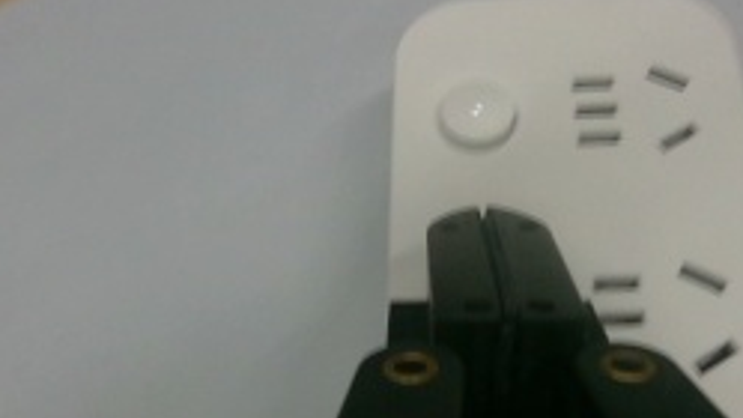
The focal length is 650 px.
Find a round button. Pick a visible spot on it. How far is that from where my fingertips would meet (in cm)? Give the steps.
Where the fingertips would meet: pixel (467, 270), depth: about 10.8 cm
Round button: pixel (475, 111), depth: about 12.6 cm
Forward = object depth - fingertip depth = 12.6 - 10.8 = 1.8 cm
Right of the fingertips: about 0.2 cm
Down from the fingertips: about -3.2 cm
Straight-line distance = sqrt(forward^2 + right^2 + down^2) = sqrt(1.8^2 + 0.2^2 + (-3.2)^2) = 3.7 cm
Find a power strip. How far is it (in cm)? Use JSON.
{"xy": [571, 111], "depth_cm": 12.6}
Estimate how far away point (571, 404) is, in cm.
7.9
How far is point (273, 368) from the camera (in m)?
0.14
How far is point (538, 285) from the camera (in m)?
0.09
